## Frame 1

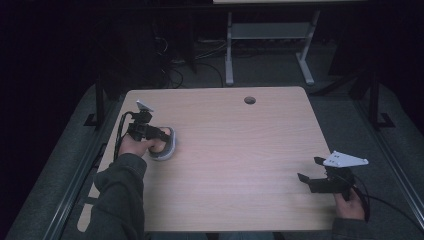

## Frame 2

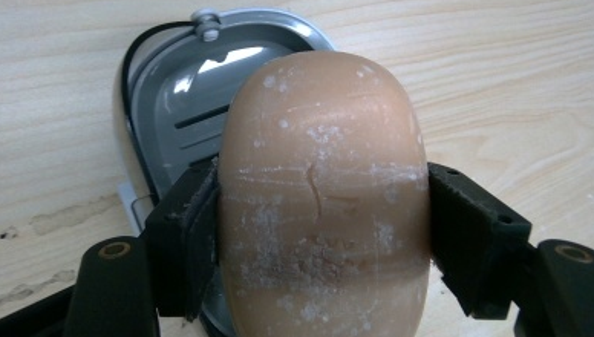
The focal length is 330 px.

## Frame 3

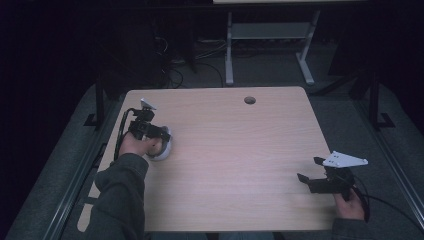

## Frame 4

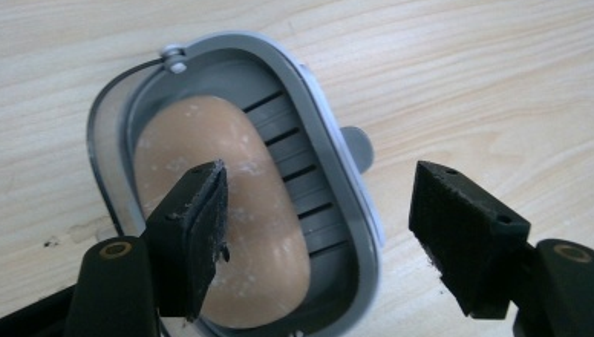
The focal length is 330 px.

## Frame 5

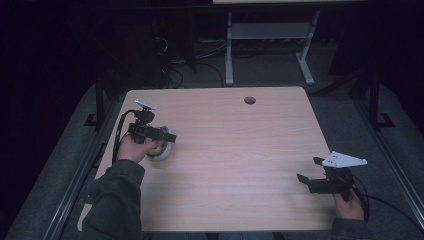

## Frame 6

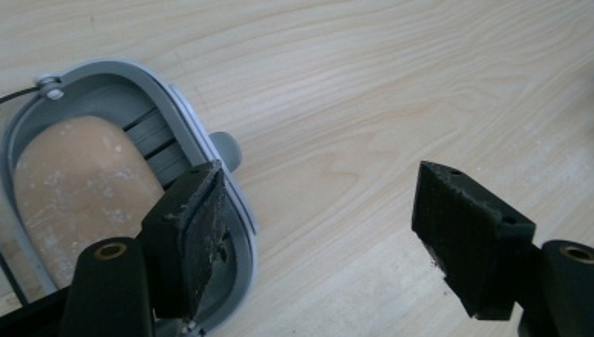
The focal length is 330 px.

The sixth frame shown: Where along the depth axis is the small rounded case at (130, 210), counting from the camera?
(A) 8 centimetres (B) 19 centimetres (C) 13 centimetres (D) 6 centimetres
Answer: (C) 13 centimetres
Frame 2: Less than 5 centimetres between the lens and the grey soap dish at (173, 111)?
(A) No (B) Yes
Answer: (A) No
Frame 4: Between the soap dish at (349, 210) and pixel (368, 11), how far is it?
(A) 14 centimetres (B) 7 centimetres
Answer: (A) 14 centimetres
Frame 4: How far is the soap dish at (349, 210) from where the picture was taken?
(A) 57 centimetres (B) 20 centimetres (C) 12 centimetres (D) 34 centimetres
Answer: (C) 12 centimetres
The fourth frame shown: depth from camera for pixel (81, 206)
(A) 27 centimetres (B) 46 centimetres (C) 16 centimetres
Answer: (C) 16 centimetres
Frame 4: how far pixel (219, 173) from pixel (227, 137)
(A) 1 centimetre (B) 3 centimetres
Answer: (B) 3 centimetres
